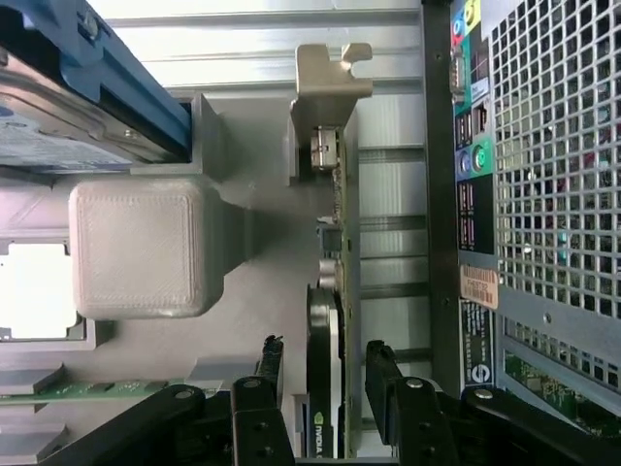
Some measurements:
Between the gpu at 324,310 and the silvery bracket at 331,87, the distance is 8.4 cm.
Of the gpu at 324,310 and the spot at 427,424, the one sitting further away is the gpu at 324,310.
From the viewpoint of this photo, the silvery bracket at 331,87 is 9.6 cm away.
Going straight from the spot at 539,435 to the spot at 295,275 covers 15.0 cm.
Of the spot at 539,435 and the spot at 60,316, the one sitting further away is the spot at 60,316.
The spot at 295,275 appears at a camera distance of 21.8 cm.
